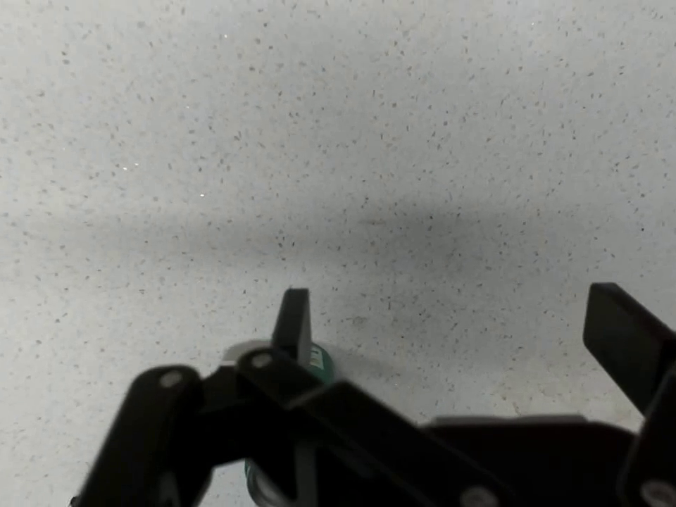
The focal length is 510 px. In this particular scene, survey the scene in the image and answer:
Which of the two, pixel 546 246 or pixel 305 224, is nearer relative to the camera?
pixel 305 224

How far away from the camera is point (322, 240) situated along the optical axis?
0.34 m

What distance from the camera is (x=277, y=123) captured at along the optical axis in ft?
1.01

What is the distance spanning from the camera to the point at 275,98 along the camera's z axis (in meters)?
0.30

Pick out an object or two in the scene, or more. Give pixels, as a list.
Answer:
- can (322,362)

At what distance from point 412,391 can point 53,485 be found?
0.880 ft

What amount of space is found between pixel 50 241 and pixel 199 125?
0.12 meters

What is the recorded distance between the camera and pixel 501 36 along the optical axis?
0.31 meters

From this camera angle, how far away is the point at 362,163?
0.32m

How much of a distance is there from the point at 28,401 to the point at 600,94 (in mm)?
428

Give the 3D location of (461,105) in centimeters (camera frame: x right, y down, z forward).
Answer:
(7.7, -9.2, 31.7)

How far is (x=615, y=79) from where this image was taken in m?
0.32

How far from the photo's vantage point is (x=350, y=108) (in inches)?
12.24

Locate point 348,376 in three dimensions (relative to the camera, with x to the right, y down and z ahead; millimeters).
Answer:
(8, 89, 373)

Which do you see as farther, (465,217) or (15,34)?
(465,217)

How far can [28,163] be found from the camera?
0.30 meters

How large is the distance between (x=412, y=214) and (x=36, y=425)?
0.969 feet

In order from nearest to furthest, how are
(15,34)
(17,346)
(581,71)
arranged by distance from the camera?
(15,34) → (581,71) → (17,346)
